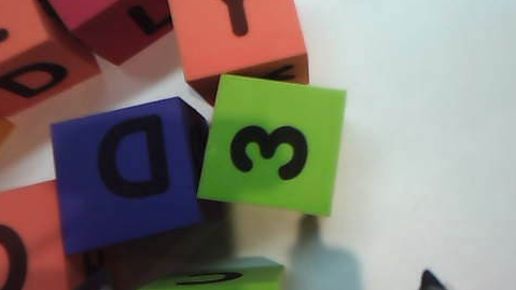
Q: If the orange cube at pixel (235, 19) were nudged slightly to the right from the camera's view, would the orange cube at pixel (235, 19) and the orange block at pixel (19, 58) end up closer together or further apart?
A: further apart
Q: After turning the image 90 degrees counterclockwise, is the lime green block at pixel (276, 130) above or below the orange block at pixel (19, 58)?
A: above
